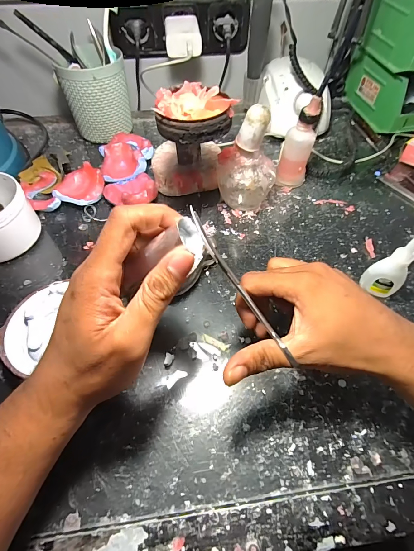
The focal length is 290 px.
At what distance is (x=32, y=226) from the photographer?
351 millimetres

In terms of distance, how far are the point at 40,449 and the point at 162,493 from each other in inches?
3.93

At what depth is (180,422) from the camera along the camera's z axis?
0.811ft

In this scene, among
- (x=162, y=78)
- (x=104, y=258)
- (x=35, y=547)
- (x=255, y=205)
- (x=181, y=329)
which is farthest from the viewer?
(x=162, y=78)

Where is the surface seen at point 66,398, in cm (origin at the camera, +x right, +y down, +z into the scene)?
(-8.5, 7.5, 17.8)

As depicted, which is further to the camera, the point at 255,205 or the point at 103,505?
the point at 255,205

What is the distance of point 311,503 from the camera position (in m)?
0.22

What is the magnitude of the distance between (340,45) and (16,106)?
1.876 feet

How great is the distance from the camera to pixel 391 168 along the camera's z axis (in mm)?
461

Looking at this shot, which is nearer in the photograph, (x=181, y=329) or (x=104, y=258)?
(x=104, y=258)

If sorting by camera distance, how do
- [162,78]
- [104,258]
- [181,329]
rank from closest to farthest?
1. [104,258]
2. [181,329]
3. [162,78]

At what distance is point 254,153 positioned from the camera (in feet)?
1.16

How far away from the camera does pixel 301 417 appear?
24.9 centimetres

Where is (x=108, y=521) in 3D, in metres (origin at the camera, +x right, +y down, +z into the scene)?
(-0.071, 0.177, 0.211)

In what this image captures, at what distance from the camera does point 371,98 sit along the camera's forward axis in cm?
51.4

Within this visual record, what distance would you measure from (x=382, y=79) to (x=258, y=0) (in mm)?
244

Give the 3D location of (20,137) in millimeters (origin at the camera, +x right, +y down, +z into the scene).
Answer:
(-314, -233, 495)

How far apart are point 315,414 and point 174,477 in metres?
0.12

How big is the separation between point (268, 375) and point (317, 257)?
15.8 centimetres

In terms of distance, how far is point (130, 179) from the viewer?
41.3 cm

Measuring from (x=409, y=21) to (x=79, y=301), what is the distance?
1.871ft

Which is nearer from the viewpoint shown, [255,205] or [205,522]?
[205,522]

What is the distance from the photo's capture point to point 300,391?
263 mm
